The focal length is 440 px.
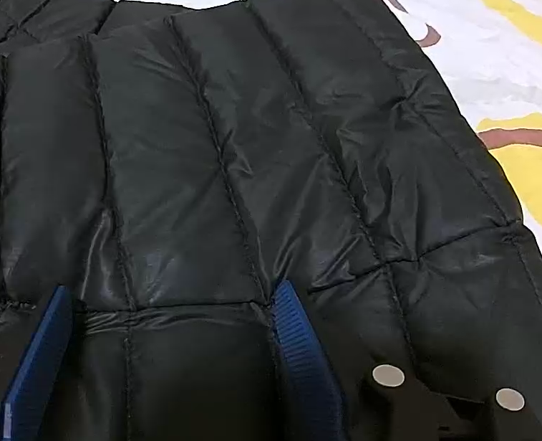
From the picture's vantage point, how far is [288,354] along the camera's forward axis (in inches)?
3.89

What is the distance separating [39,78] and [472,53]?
268mm

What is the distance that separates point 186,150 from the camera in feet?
0.47

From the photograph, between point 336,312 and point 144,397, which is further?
point 336,312

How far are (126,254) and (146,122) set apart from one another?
0.05 meters

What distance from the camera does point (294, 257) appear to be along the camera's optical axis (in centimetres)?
12.6

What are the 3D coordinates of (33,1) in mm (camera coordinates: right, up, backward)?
(-133, 127, -204)

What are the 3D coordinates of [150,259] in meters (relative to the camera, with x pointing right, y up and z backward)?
(-0.034, -0.011, -0.121)

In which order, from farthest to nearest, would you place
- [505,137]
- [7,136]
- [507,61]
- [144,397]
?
1. [507,61]
2. [505,137]
3. [7,136]
4. [144,397]

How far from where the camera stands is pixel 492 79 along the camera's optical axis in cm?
24.8

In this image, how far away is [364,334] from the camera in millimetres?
114

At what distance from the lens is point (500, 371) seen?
0.346 feet

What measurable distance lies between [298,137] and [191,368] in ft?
0.28

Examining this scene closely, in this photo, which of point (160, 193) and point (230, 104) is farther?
point (230, 104)

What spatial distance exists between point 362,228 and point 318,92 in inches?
2.29

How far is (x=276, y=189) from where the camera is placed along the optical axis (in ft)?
0.45

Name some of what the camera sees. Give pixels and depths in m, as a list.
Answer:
- black puffer jacket (96,160): 0.138 m

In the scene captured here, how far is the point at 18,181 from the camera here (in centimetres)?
12.7
